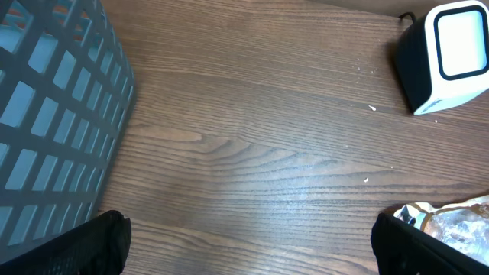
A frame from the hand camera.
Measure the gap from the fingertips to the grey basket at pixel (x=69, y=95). Looks like 174 mm.
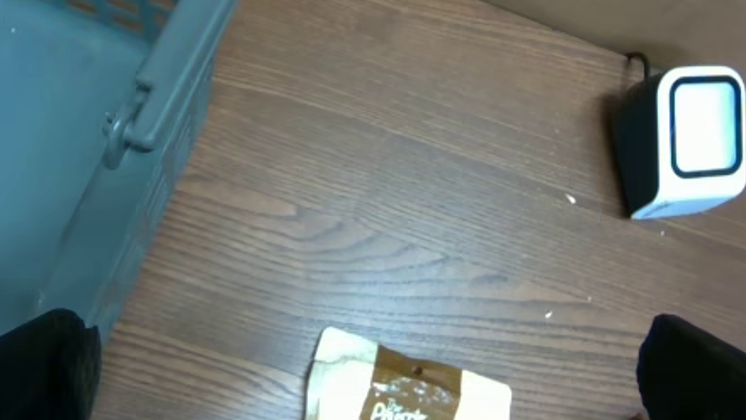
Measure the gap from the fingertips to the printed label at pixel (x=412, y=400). Looks like 346 mm.
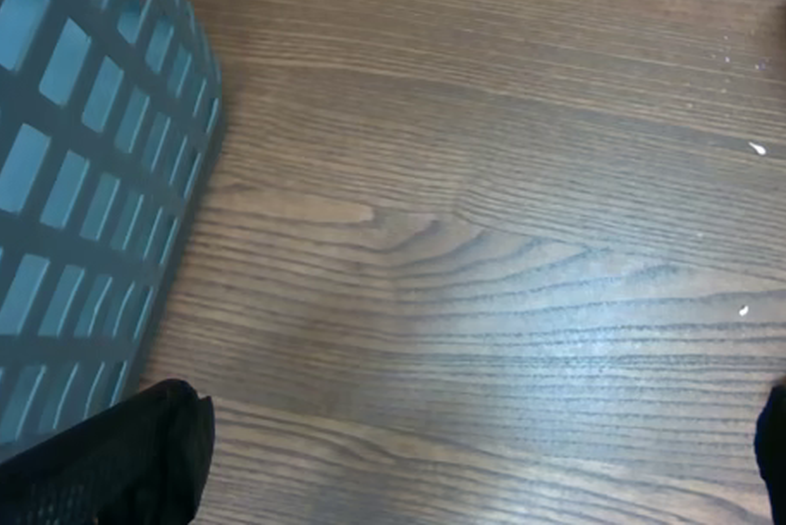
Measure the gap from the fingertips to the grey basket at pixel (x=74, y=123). Looks like 174 mm.
